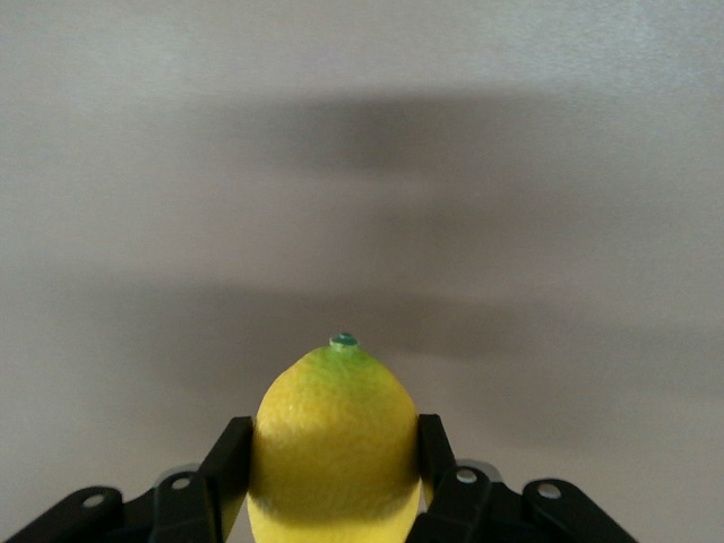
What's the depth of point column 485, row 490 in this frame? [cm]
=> 11
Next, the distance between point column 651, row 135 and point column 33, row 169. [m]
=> 0.32
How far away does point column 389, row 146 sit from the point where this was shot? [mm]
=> 194
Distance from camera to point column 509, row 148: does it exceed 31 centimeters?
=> no
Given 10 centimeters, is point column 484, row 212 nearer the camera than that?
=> no
